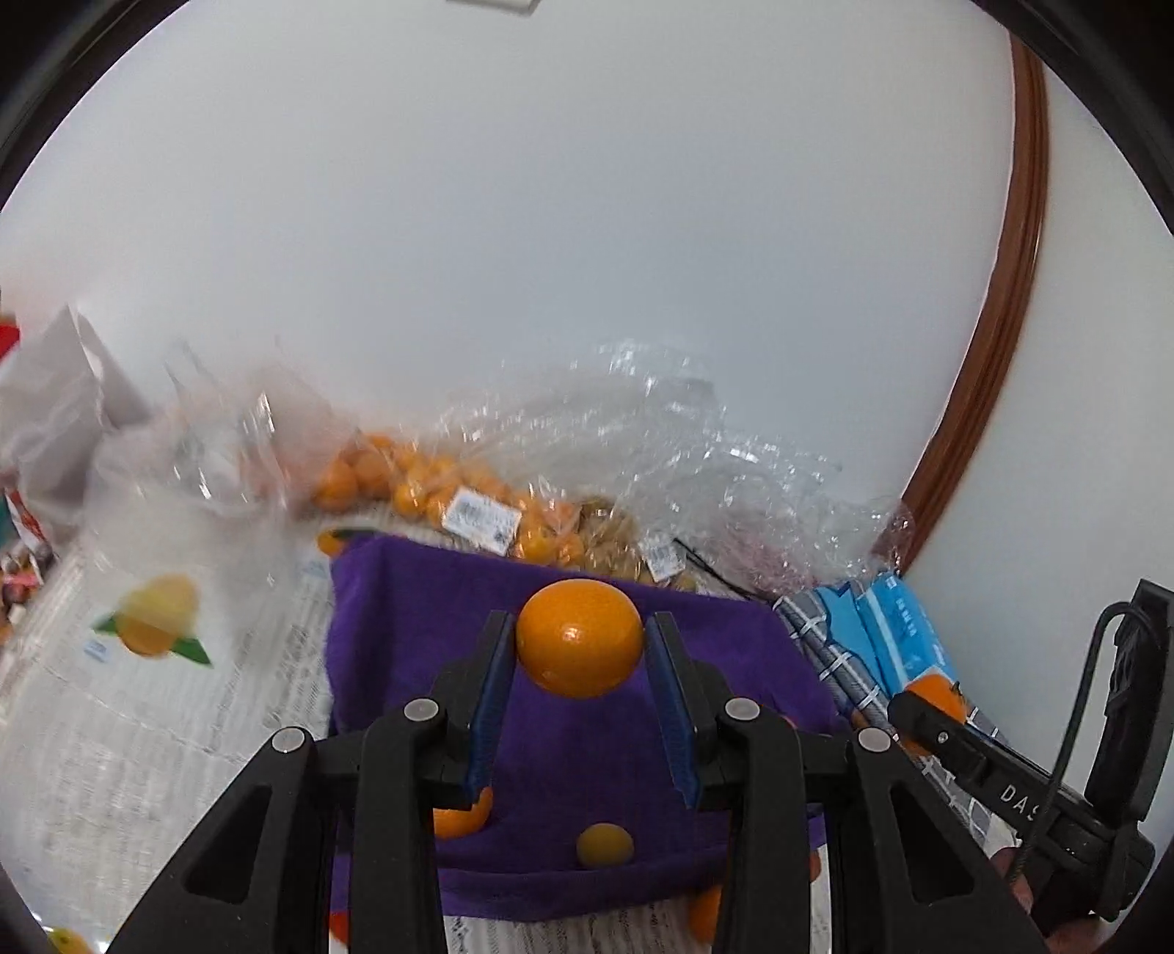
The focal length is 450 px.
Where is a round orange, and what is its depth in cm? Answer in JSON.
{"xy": [450, 823], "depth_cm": 14.7}
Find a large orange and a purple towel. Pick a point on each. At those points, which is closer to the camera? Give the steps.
Large orange: at (580, 634), depth: about 10.7 cm
Purple towel: at (577, 763), depth: about 21.8 cm
Comparison: 10.7 < 21.8
Answer: large orange
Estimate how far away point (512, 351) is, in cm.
39.2
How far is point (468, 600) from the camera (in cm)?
28.3
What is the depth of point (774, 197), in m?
0.352
